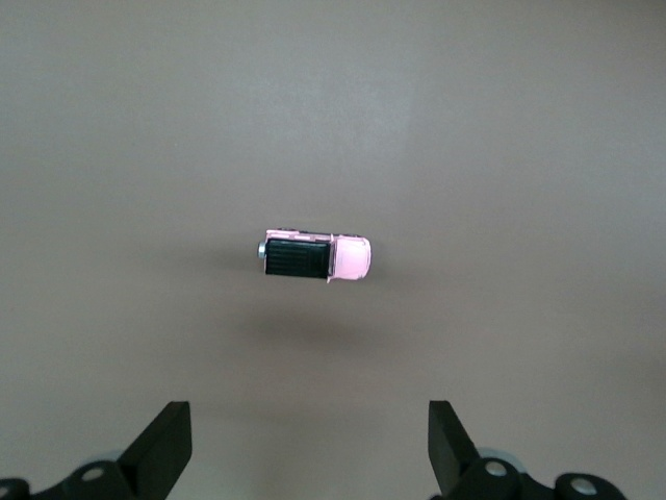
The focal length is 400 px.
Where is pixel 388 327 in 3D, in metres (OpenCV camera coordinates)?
(0.068, 0.094, 0.522)

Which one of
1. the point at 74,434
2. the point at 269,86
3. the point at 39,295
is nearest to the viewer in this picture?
the point at 269,86

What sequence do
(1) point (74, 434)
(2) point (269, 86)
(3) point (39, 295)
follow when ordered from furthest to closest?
(1) point (74, 434) > (3) point (39, 295) > (2) point (269, 86)

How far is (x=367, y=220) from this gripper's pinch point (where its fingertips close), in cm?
34.9

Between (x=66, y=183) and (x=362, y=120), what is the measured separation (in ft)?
1.17

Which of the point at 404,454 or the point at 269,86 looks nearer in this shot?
the point at 269,86

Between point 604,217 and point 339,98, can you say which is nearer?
point 339,98

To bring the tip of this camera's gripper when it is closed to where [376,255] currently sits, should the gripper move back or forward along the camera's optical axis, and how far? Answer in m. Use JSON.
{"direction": "forward", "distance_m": 0.339}

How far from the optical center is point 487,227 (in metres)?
0.50

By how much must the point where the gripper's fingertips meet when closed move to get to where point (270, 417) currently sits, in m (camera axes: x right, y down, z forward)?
(-0.078, 0.155, 0.374)

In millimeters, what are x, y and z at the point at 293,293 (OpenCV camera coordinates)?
(-53, 48, 507)

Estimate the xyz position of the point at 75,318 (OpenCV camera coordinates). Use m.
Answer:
(-0.326, 0.080, 0.501)

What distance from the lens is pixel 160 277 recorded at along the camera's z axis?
49.6 cm

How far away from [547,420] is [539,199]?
0.31 metres

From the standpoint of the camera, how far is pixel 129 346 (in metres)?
0.51

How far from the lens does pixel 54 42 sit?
0.44 metres

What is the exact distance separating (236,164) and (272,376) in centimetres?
27.3

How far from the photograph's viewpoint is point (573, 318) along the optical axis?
0.53m

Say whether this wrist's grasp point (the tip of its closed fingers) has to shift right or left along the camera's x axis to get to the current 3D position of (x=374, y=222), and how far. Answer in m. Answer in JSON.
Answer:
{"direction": "right", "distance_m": 0.057}

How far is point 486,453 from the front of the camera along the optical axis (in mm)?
558

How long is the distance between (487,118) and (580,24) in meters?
0.14

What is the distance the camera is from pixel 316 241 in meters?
0.47

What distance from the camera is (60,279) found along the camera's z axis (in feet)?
1.61

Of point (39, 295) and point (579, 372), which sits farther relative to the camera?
point (579, 372)

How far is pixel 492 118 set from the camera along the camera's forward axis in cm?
47.5

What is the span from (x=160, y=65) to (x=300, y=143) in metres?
0.18

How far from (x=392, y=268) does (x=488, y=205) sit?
140 mm
